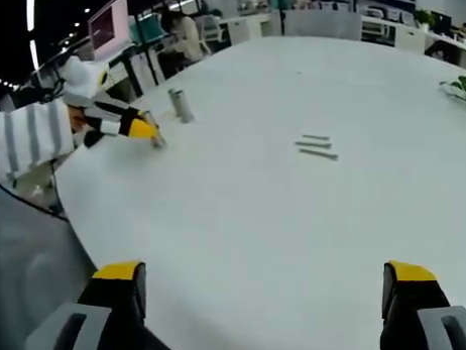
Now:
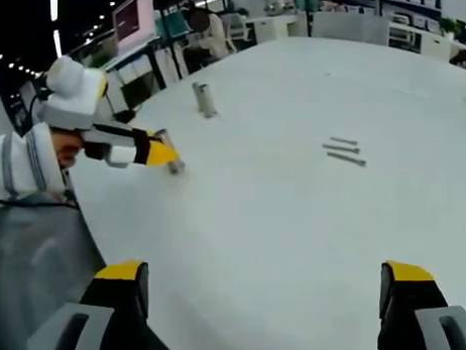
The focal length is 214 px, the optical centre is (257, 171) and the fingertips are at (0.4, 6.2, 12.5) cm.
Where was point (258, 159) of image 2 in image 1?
[235, 160]
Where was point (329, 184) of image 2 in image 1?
[304, 181]
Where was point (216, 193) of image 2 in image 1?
[197, 194]
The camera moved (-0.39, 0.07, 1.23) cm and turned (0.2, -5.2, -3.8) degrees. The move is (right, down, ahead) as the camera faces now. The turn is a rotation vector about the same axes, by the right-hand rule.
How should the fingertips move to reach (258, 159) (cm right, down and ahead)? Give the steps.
Match in image 1: (235, 160)
Lens distortion: small
With the camera's turn undone = (235, 160) rotated by (-0.2, 5.2, 3.8) degrees = (255, 160)
Parallax in x = 255 − 258 = -3 px, too small to triangulate
Estimated depth ≈ 28.5 cm
Right of the camera = (x − centre x) × depth / focal length = (258 − 257) × 28.5 / 214 = 0.1 cm
Down from the camera = (y − centre y) × depth / focal length = (159 − 171) × 28.5 / 214 = -1.6 cm
From the fingertips = (right, down, depth) − fingertips = (0.1, -1.6, 28.5) − (0.4, 6.2, 12.5) = (-0.3, -7.8, 16.0) cm
Between the fingers? no
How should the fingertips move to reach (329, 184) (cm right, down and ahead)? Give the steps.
Match in image 1: (304, 181)
Lens distortion: small
With the camera's turn undone = (304, 181) rotated by (-0.2, 5.2, 3.8) degrees = (324, 186)
Parallax in x = 324 − 329 = -5 px, too small to triangulate
Estimated depth ≈ 23.3 cm
Right of the camera ≈ 8.2 cm
Down from the camera ≈ 1.5 cm
From the fingertips = (right, down, depth) − fingertips = (8.2, 1.5, 23.3) − (0.4, 6.2, 12.5) = (7.8, -4.7, 10.8) cm
Between the fingers? no
